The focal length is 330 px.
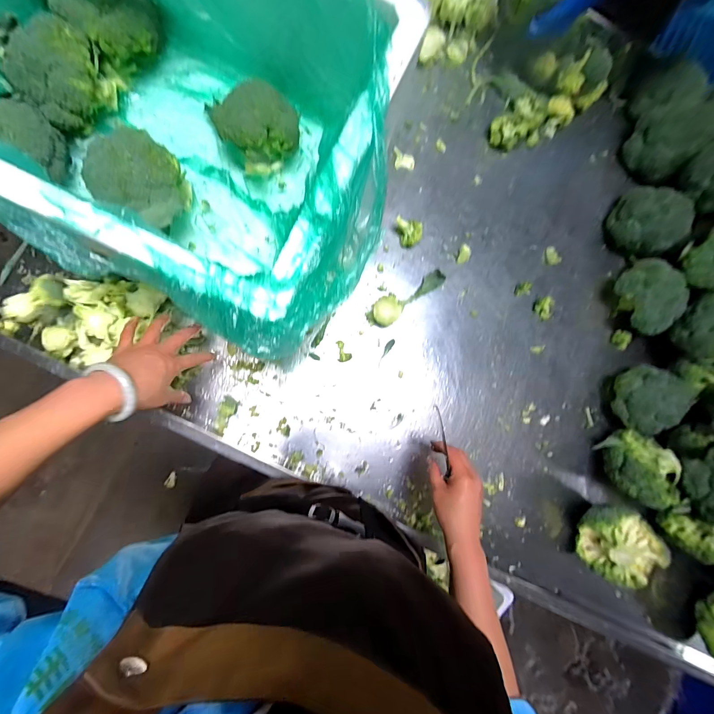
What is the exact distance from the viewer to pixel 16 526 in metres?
1.11

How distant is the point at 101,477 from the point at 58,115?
118.4 centimetres

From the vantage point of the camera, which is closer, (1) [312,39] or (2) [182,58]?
(1) [312,39]

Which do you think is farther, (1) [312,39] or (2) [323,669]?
(1) [312,39]

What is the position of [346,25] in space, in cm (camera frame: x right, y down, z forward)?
(-1.4, -41.2, 41.3)

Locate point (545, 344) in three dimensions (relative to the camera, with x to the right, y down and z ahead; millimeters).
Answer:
(368, -24, 651)

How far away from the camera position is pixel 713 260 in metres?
0.56

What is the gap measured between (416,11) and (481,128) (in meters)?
0.32

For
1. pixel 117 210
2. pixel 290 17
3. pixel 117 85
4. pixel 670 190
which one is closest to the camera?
pixel 117 210

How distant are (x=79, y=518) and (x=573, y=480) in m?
1.51

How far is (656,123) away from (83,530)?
1864 mm

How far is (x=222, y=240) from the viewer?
1.835ft

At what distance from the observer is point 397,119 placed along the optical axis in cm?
64.5

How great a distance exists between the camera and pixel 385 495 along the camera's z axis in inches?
23.70

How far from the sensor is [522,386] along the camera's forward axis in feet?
2.10

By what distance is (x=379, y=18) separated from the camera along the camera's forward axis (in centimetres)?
38.1

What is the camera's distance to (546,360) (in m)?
0.65

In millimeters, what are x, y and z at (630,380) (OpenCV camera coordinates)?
(499, 43, 606)

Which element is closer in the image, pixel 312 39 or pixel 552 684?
pixel 312 39

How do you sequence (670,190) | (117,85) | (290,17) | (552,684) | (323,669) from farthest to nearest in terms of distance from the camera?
(552,684), (670,190), (117,85), (290,17), (323,669)

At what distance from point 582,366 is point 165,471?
4.409 feet

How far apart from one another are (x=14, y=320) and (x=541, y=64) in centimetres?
100.4

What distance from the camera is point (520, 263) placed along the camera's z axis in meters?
0.65
